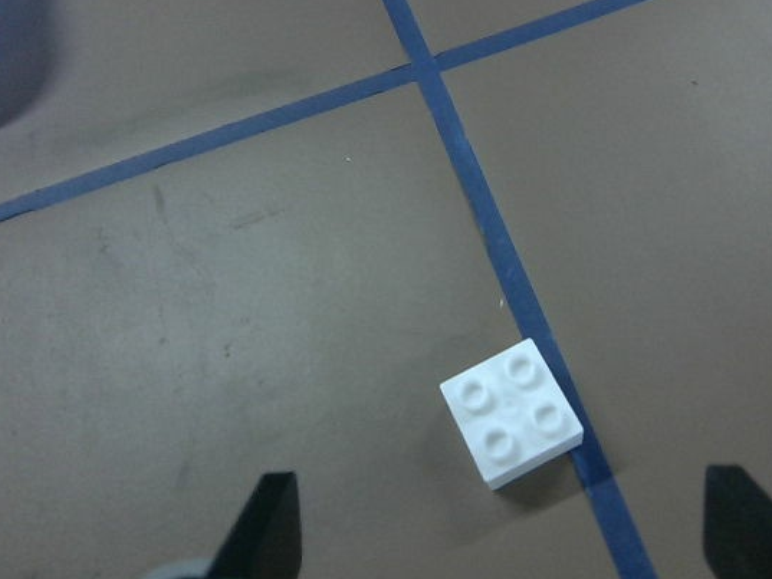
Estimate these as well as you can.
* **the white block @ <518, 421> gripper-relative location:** 0.8 centimeters to the right, 0.5 centimeters up, 3.2 centimeters forward.
